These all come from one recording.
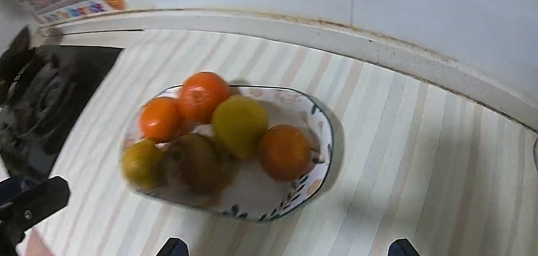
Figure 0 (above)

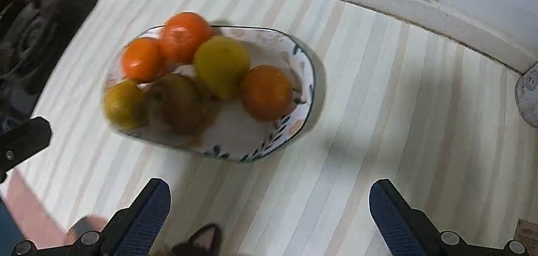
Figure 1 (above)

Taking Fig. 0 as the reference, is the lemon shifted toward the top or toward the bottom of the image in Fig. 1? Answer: toward the top
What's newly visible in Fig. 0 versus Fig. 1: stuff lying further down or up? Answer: up
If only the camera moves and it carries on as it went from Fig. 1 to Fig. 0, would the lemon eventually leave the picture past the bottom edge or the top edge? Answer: the bottom edge
